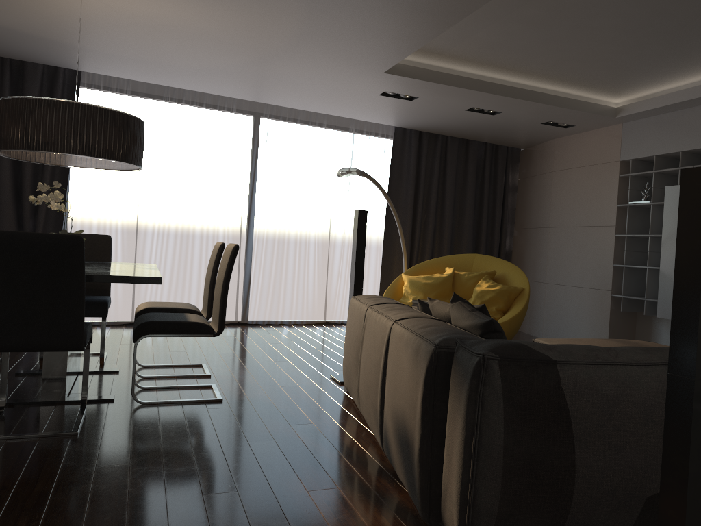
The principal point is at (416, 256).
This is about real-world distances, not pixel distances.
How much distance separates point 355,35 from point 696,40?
2.53 metres

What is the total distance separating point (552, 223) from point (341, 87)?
319 cm

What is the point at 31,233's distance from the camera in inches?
109

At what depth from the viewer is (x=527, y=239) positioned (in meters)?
8.09

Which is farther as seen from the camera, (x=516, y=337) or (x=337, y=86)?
(x=516, y=337)

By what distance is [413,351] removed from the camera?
237 centimetres

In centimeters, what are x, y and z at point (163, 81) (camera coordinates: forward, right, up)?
(594, -250, 173)

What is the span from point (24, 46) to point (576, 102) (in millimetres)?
4991

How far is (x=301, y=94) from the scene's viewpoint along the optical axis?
19.9 ft

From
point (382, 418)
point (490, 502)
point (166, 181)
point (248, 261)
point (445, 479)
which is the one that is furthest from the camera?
point (248, 261)

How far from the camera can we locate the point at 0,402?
3.18 meters

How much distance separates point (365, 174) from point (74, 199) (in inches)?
117

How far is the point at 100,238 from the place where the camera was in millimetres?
4847

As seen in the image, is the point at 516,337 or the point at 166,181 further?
the point at 516,337

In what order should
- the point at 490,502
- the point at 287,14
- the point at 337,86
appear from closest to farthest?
the point at 490,502 < the point at 287,14 < the point at 337,86

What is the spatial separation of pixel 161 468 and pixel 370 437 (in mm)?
1030

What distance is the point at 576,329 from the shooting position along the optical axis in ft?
22.8

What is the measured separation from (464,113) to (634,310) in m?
2.77

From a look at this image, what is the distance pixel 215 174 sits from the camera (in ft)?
22.3

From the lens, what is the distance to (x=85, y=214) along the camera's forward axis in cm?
621

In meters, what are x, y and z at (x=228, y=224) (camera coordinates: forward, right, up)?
(6.93, -2.16, 0.38)

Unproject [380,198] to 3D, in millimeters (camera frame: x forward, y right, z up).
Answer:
(7805, -472, 752)

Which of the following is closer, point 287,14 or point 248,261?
point 287,14
